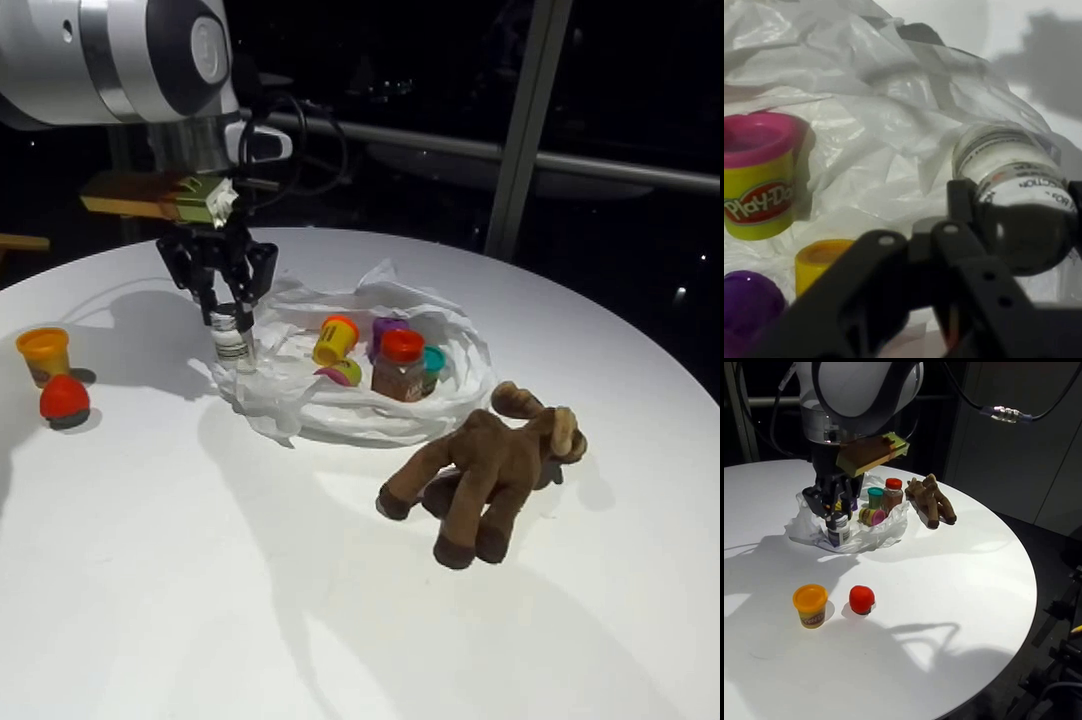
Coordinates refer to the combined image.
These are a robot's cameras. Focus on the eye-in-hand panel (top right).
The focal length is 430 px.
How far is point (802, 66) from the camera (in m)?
0.214
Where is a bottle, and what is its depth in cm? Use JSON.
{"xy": [1024, 188], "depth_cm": 15.2}
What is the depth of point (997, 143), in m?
0.177
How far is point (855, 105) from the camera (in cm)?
22.2
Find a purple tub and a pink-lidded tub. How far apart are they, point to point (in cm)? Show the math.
Purple tub: at (731, 316), depth ≈ 25.0 cm
Pink-lidded tub: at (746, 175), depth ≈ 20.6 cm
Gap in the image plane ≈ 8.9 cm
Depth gap = 25.0 - 20.6 = 4.4 cm
Distance = √(gap in the image plane² + depth gap²) = √(8.9² + 4.4²) = 9.9 cm
